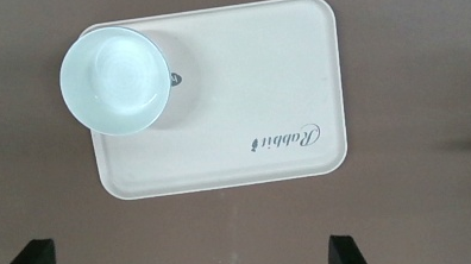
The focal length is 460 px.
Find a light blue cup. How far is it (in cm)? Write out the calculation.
Pixel: (115, 71)
Edge pixels: (60, 80), (170, 80)
Size in pixels = 170 - 60 = 110 px
Real size: about 12.0 cm
Depth = focal length * real size / size in pixels = 460 * 12.0 / 110 = 50.2 cm
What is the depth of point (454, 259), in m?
0.600
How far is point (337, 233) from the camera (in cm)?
59.2
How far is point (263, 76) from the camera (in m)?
0.555
